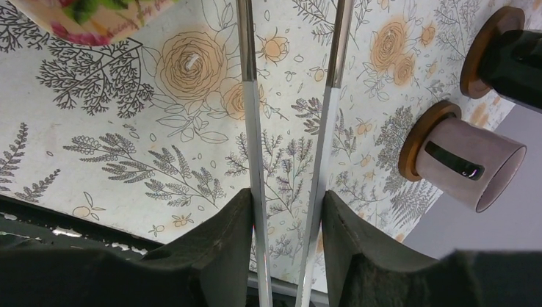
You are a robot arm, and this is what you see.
Under 100 mm from the camera, the spot at (405, 48)?
A: Yes
B: No
-> B: No
Find the depth of the spot at (471, 277).
A: 31 mm
B: 62 mm
C: 122 mm
-> A: 31 mm
How much farther off is the spot at (72, 58) than the spot at (325, 201)?
-> 23 mm
How far does the camera sit from the spot at (130, 235)?
A: 211 mm
B: 1469 mm
C: 770 mm
D: 403 mm
-> A: 211 mm
From the camera, how far is the spot at (285, 283)?
A: 363 mm
B: 219 mm
-> A: 363 mm
how far the spot at (72, 58) from the spot at (200, 139)
A: 81 mm
B: 131 mm
-> A: 81 mm
